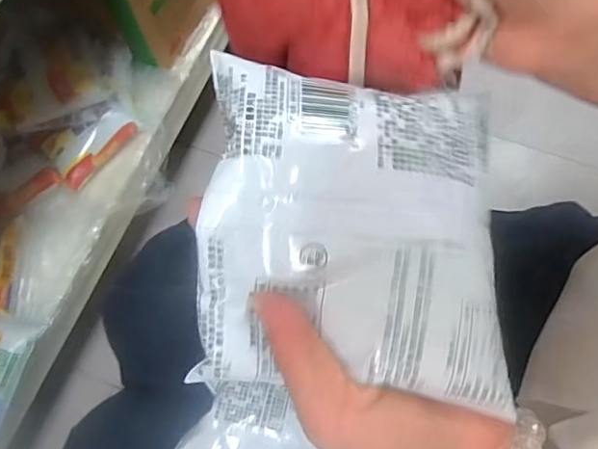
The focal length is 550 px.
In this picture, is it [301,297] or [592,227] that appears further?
[592,227]

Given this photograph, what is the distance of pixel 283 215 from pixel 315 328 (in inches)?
1.66

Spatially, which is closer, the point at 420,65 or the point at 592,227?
the point at 420,65

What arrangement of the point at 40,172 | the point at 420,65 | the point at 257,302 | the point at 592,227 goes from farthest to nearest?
the point at 40,172, the point at 592,227, the point at 420,65, the point at 257,302

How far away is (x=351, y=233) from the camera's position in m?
0.196

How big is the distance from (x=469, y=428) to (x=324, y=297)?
7.3cm

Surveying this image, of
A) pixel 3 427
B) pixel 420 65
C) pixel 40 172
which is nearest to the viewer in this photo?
pixel 420 65

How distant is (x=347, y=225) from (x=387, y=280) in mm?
24

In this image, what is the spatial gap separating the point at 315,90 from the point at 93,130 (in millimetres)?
595

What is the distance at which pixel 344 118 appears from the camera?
0.671 ft

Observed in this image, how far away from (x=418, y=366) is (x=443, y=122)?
0.094m

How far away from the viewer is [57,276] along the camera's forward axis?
696mm

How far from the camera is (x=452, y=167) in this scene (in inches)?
8.22

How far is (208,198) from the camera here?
19.7cm

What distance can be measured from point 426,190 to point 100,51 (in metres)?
0.674

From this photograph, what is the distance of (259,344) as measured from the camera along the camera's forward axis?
0.654ft

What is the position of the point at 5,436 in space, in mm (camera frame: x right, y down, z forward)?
(-341, 247, 658)

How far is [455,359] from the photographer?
0.194m

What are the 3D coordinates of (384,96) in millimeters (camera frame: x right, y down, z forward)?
(34, -50, 213)

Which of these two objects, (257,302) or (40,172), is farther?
(40,172)

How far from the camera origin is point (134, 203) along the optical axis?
2.379 ft

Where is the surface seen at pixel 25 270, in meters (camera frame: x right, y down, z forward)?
(-0.335, 0.056, 0.689)

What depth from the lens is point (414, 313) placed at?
0.191 m
